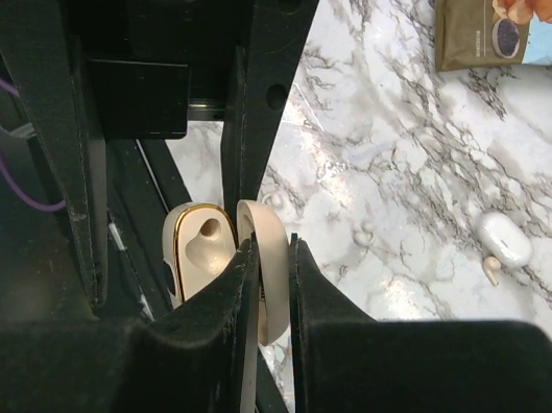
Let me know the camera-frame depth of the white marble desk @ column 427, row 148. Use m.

Depth: 0.478 m.

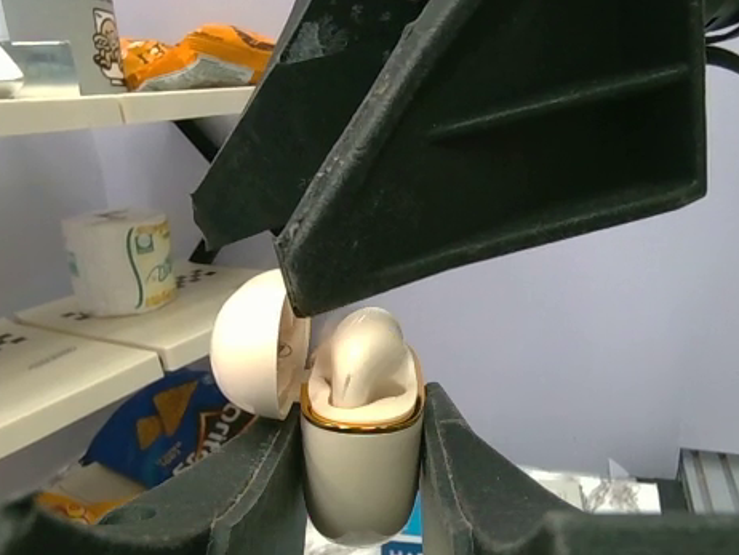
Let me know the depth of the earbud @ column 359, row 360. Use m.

Depth: 0.109 m.

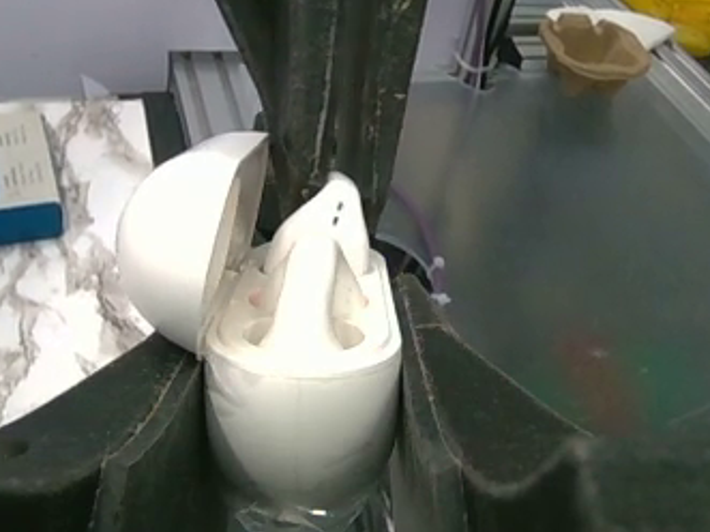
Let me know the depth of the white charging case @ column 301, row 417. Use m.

Depth: 0.094 m.

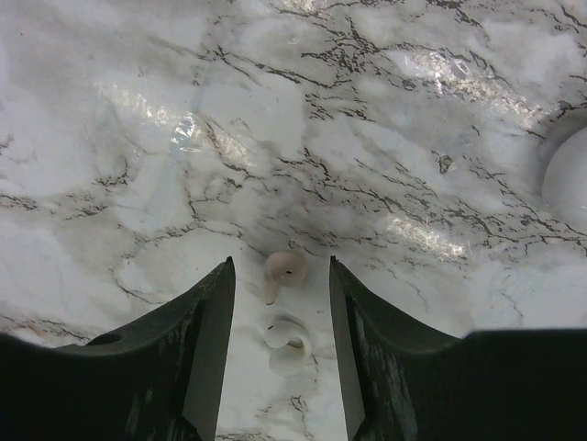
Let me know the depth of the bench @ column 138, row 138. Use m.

Depth: 0.148 m.

